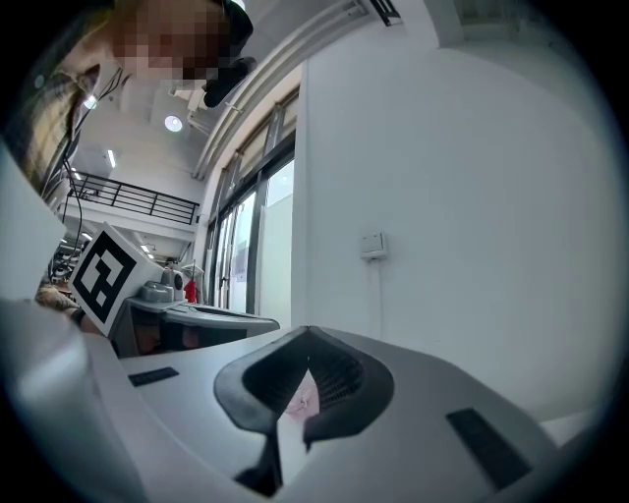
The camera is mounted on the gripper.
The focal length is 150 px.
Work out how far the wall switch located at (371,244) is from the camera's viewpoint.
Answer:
44.5 cm
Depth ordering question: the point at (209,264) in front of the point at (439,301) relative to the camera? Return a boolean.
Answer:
false
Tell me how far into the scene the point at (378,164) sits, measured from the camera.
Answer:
49.2 cm
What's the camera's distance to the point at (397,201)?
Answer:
43.7 cm
